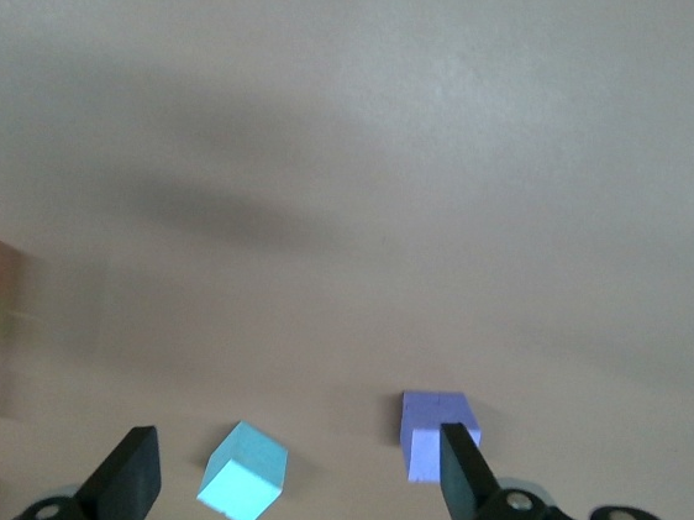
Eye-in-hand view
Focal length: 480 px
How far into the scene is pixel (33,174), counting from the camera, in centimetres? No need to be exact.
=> 41 centimetres
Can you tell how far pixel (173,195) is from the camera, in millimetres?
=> 419 millimetres
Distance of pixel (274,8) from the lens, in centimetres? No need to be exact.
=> 37 centimetres
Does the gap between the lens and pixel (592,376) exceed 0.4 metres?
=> yes
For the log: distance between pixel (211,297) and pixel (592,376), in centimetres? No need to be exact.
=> 38 centimetres
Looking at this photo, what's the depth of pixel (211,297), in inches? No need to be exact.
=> 18 inches
